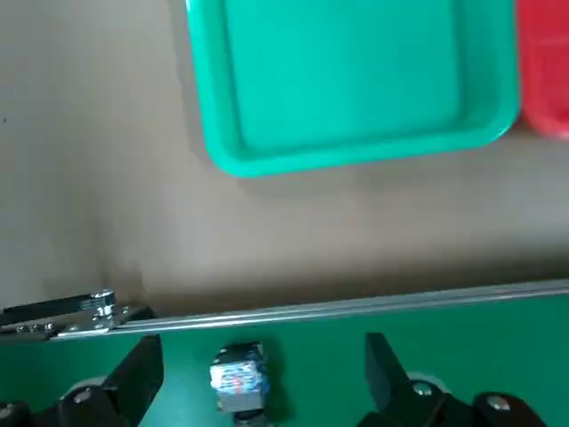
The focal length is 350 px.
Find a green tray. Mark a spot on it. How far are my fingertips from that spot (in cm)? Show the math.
Where the fingertips would meet: pixel (266, 335), depth ≈ 15.6 cm
Green tray: pixel (351, 76), depth ≈ 31.6 cm
Ahead = object depth - fingertip depth = 31.6 - 15.6 = 16.0 cm
Right of the fingertips ≈ 6.9 cm
Down from the fingertips ≈ -18.2 cm
Straight-line distance = sqrt(ahead^2 + right^2 + down^2) = sqrt(16.0^2 + 6.9^2 + (-18.2)^2) = 25.2 cm
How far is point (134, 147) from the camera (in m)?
0.349
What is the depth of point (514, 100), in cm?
27.8
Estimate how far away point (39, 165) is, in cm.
36.3
